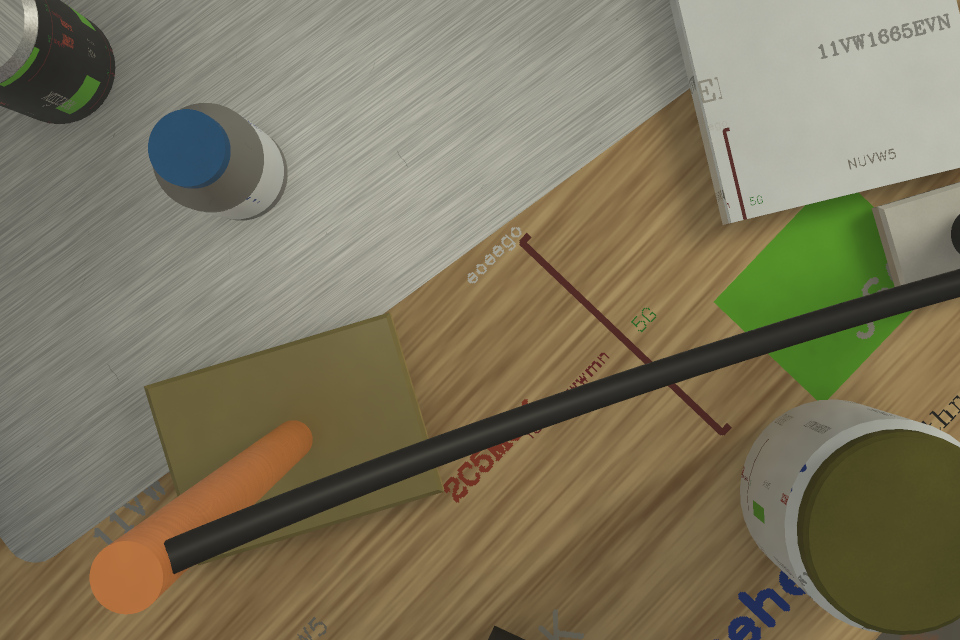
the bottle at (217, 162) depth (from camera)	0.587 metres.
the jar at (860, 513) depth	0.594 metres.
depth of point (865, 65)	0.701 metres.
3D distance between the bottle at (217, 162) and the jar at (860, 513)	0.286 metres.
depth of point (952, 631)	1.340 metres.
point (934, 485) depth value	0.594 metres.
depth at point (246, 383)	0.708 metres.
